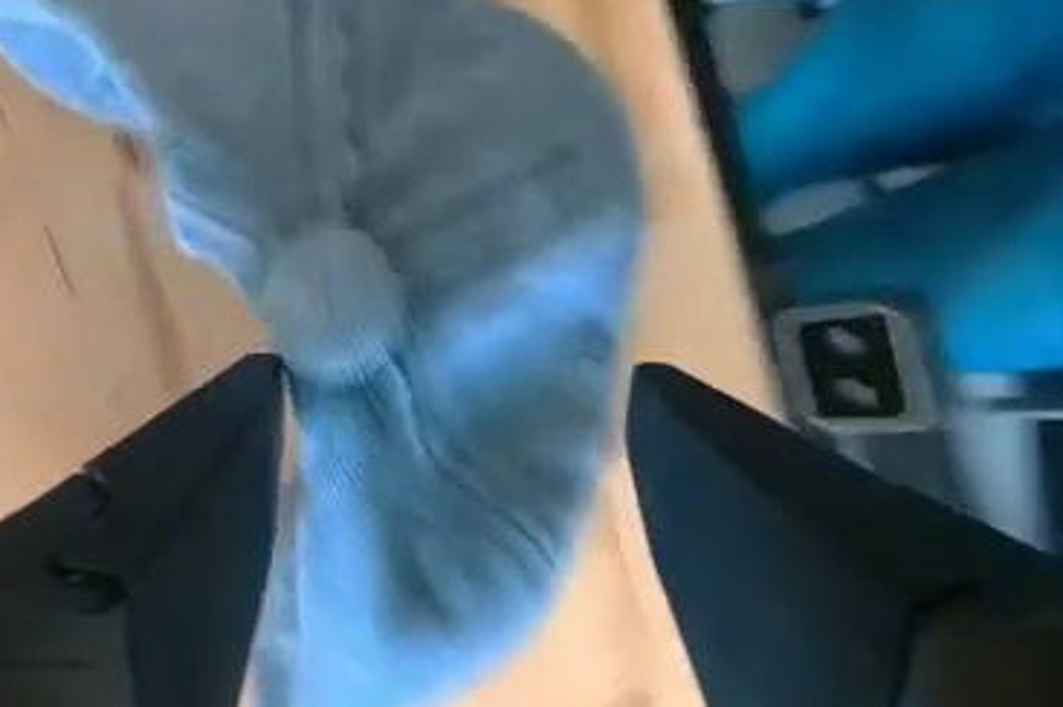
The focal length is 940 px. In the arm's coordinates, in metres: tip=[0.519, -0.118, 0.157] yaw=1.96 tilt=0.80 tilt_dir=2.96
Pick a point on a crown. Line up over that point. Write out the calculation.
Crown: pixel (389, 268)
Going straight down, the gripper lands at: (397, 428)
Offset right in the picture ≈ -0.003 m
Offset up in the picture ≈ 0.021 m
Picture right, in the arm's axes = (cos(yaw), sin(yaw)) = (cos(1.96), sin(1.96)) = (-0.379, 0.925)
Picture up, in the arm's axes = (-sin(yaw), cos(yaw)) = (-0.925, -0.379)
Move = offset right × picture right + offset up × picture up = -0.003 × (-0.379, 0.925) + 0.021 × (-0.925, -0.379) = (-0.018, -0.011) m
Target = tip + move = (0.519, -0.118) + (-0.018, -0.011) = (0.501, -0.129) m
Length of the move = √((-0.018)² + (-0.011)²) = 0.021 m
Lined up already (within 0.02 m)? 0.021 ≥ 0.02, so no
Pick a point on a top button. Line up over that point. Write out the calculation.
Top button: pixel (331, 282)
Going straight down, the gripper lands at: (397, 428)
Offset right in the picture ≈ -0.012 m
Offset up in the picture ≈ 0.018 m
Picture right, in the arm's axes = (cos(yaw), sin(yaw)) = (cos(1.96), sin(1.96)) = (-0.379, 0.925)
Picture up, in the arm's axes = (-sin(yaw), cos(yaw)) = (-0.925, -0.379)
Move = offset right × picture right + offset up × picture up = -0.012 × (-0.379, 0.925) + 0.018 × (-0.925, -0.379) = (-0.012, -0.018) m
Target = tip + move = (0.519, -0.118) + (-0.012, -0.018) = (0.507, -0.136) m
Length of the move = √((-0.012)² + (-0.018)²) = 0.022 m
Lined up already (within 0.02 m)? 0.022 ≥ 0.02, so no
